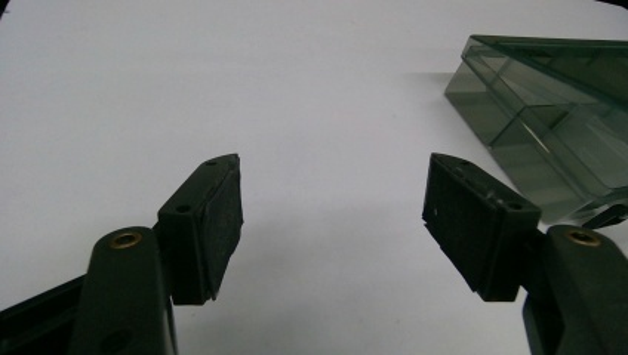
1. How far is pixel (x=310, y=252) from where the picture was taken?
6.0 inches
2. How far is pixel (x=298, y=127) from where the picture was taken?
8.0 inches
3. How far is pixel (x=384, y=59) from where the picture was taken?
10.9 inches
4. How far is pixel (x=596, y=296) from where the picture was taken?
2.1 inches
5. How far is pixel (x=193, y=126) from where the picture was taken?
7.3 inches
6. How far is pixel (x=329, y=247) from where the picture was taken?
6.1 inches
